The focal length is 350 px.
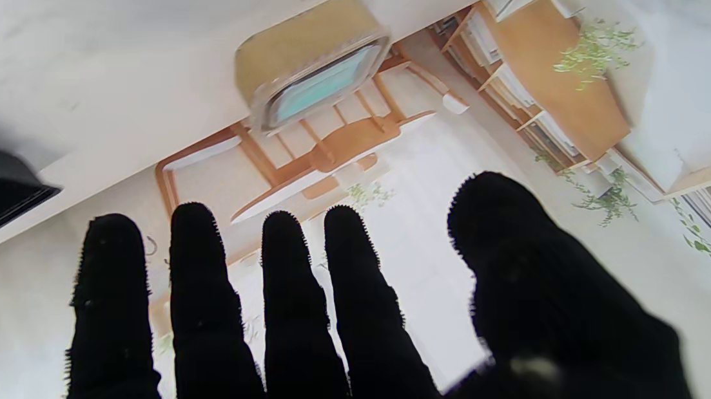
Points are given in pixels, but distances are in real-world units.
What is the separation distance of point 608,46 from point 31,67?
0.963 metres

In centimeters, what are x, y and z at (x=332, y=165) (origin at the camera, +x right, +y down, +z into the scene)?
(-3.9, -5.6, 58.4)

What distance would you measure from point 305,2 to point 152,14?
147 millimetres

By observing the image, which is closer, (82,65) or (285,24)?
(82,65)

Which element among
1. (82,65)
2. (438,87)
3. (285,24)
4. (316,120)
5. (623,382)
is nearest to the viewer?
(623,382)

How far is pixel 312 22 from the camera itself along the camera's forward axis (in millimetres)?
336

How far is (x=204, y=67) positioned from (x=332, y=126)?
31.2 cm

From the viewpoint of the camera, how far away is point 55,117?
9.83 inches

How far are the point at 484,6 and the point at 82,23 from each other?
29.65 inches

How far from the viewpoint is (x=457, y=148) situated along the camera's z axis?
670 mm

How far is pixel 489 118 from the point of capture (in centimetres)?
71.9

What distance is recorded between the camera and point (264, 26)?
318 millimetres

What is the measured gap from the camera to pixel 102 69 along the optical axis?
0.782ft

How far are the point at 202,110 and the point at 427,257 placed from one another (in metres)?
0.398

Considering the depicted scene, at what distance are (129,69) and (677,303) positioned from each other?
922 mm

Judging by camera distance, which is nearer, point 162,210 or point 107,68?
point 107,68

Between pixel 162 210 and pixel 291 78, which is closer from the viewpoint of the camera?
pixel 291 78

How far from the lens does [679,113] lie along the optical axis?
2.672 ft

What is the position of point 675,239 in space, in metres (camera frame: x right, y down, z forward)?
(0.626, 0.078, 0.746)

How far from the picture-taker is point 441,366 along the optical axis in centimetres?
53.7

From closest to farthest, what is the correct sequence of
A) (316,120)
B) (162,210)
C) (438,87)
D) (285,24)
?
(285,24) → (162,210) → (316,120) → (438,87)

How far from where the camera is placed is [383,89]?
67.2 cm

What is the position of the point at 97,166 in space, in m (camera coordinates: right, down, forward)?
(-0.274, -0.035, 0.348)
